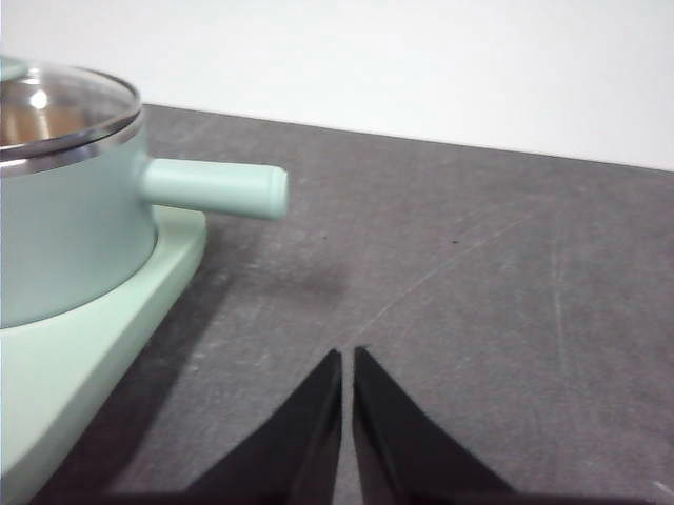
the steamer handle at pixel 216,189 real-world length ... 8.1 cm.
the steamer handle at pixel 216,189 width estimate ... 2.9 cm.
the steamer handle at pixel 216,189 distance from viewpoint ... 26.3 cm.
